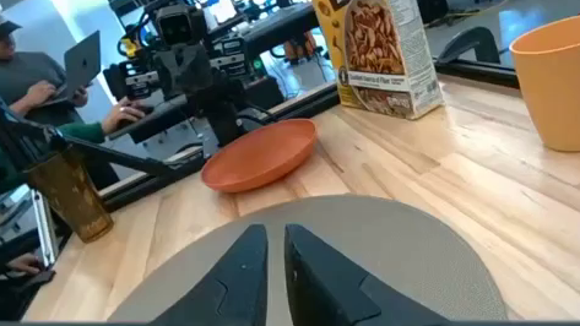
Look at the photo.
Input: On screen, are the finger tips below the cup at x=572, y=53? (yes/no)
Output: yes
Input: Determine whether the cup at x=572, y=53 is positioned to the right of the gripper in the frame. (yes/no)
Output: yes
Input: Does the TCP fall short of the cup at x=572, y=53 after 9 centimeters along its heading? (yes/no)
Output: yes
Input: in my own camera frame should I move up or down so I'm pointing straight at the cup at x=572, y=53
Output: up
